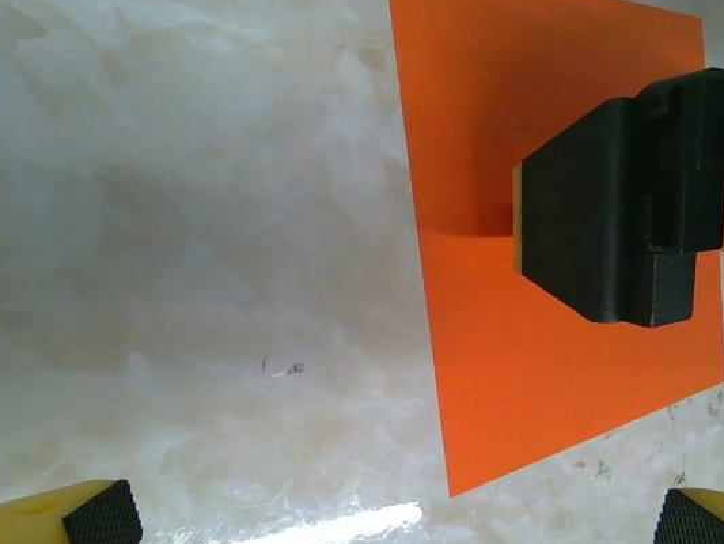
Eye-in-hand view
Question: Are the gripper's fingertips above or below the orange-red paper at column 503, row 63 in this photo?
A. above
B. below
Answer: B

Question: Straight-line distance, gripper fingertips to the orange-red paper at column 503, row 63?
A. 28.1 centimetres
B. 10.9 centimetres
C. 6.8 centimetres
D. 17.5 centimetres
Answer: D

